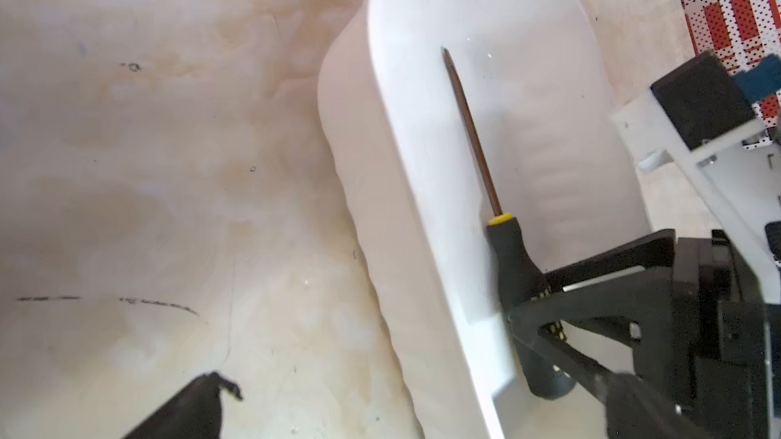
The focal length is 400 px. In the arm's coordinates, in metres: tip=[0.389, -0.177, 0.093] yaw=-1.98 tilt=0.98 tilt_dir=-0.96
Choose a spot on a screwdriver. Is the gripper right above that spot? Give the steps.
Screwdriver: at (523, 283)
Going straight down, the gripper lands at: (279, 363)
Gap right in the image ~ 0.126 m
Gap up in the image ~ 0.032 m
Image right, in the arm's axes = (cos(yaw), sin(yaw)) = (cos(-1.98), sin(-1.98)) = (-0.398, -0.917)
Image up, in the arm's axes = (-sin(yaw), cos(yaw)) = (0.917, -0.398)
Move = gap right * image right + gap up * image up = 0.126 * (-0.398, -0.917) + 0.032 * (0.917, -0.398) = (-0.021, -0.128) m
Target = tip + move = (0.389, -0.177) + (-0.021, -0.128) = (0.368, -0.305) m
Distance to move = sqrt((-0.021)**2 + (-0.128)**2) = 0.130 m
Lined up (within 0.02 m)? 0.130 >= 0.02, so no
